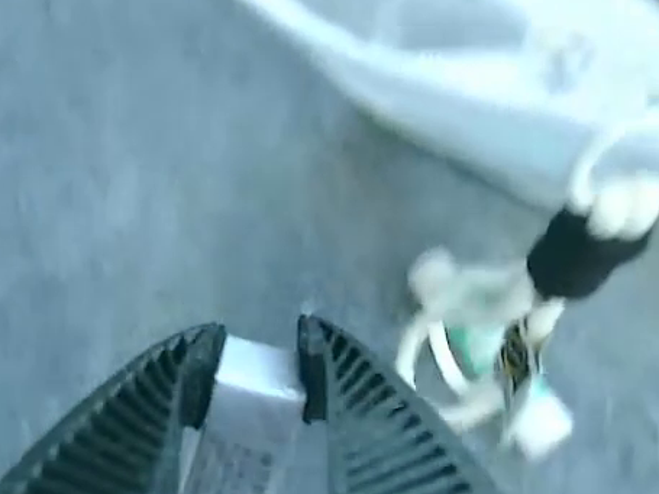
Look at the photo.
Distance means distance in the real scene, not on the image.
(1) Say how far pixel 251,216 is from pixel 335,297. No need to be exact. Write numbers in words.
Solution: six centimetres
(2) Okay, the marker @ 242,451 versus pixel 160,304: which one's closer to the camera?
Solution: the marker @ 242,451
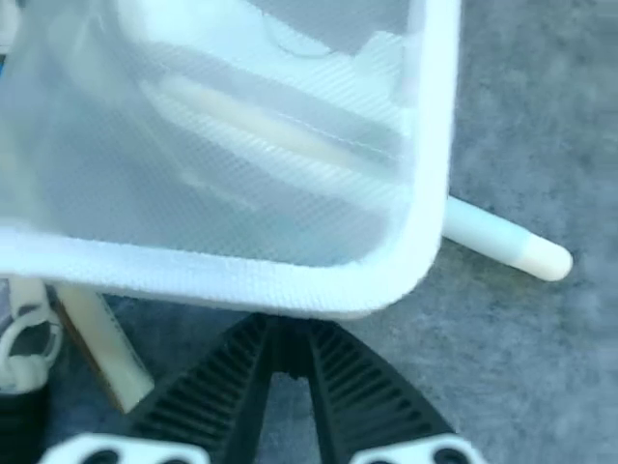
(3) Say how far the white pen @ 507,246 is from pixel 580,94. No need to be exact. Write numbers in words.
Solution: six centimetres
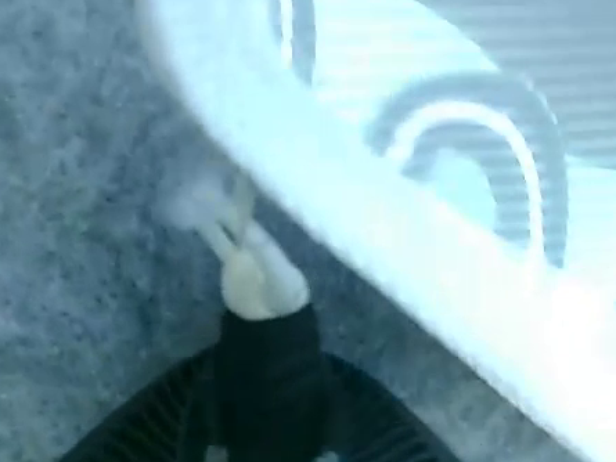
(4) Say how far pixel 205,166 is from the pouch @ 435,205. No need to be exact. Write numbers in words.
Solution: five centimetres
